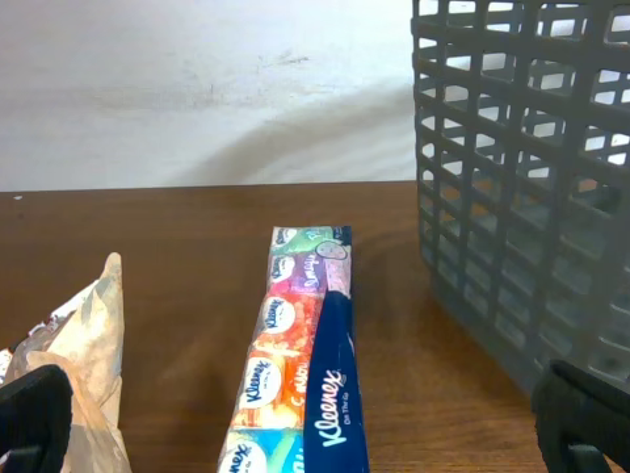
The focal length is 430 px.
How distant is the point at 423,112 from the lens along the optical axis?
0.293 m

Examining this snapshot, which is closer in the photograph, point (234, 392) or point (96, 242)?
point (234, 392)

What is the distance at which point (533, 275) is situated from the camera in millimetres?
242

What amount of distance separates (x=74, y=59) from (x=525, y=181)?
0.565 metres

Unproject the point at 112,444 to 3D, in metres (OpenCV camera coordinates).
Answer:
(-0.111, 0.114, 0.233)

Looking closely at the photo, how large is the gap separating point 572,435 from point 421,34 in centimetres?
24.6

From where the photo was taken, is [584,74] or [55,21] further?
[55,21]

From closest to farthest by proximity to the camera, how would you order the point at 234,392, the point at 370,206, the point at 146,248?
the point at 234,392 < the point at 146,248 < the point at 370,206

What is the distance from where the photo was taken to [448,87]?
0.902ft

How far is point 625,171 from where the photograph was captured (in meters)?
0.173

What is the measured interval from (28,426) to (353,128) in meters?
0.546

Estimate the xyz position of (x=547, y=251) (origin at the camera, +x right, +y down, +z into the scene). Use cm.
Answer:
(12.5, 0.8, 22.5)

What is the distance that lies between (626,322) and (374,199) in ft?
1.282

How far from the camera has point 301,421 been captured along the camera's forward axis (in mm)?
220

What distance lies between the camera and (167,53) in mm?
540

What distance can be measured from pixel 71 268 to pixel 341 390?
1.163 ft

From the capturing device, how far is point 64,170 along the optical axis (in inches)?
24.46

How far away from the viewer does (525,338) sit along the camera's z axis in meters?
0.268

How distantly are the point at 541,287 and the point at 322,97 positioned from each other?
0.405 meters

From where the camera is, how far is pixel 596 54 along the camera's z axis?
0.537 ft

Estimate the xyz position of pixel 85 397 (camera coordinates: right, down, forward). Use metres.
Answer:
(-0.129, 0.091, 0.241)

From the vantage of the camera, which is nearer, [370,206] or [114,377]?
[114,377]

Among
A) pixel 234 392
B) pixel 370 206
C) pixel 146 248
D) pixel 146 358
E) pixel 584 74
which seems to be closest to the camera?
pixel 584 74
